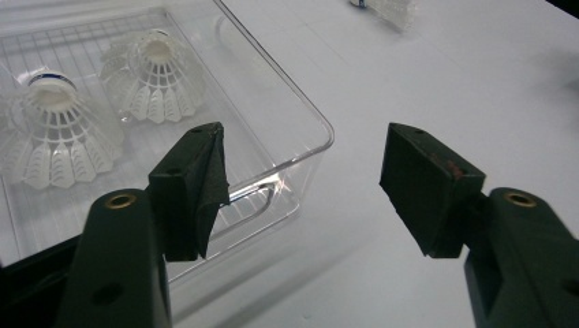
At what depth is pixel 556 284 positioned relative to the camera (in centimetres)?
5.2

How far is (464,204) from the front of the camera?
79mm

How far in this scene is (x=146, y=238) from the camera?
62mm

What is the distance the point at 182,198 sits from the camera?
77mm

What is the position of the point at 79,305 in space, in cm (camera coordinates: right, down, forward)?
(-3.4, 2.3, 4.8)

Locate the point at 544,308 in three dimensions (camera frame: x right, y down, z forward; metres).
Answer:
(0.041, 0.023, 0.048)

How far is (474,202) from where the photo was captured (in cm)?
7.9

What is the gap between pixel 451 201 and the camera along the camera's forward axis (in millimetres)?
78

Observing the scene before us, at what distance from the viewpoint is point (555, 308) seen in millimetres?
48

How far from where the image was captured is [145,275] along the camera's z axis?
54 mm

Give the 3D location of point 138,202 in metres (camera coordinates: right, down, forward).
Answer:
(-0.037, 0.009, 0.072)

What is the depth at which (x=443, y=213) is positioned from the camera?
8.0 centimetres
